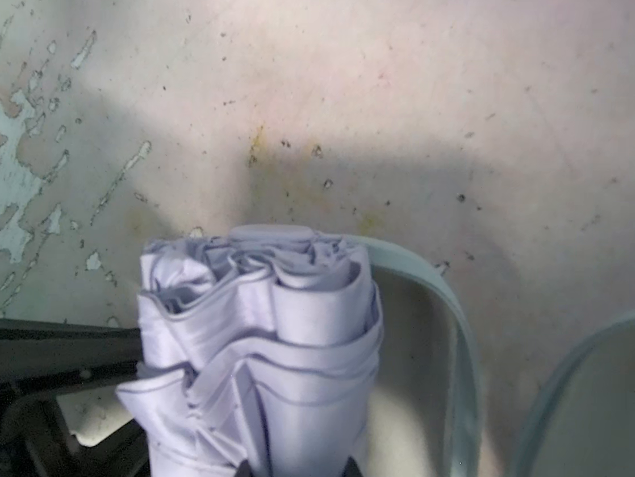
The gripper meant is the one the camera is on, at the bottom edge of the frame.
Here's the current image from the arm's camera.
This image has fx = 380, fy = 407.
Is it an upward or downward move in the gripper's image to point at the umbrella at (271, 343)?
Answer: up
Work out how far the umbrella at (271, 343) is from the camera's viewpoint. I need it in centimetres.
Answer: 7.6
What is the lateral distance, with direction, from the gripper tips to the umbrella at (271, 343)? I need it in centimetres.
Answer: left: 0.4
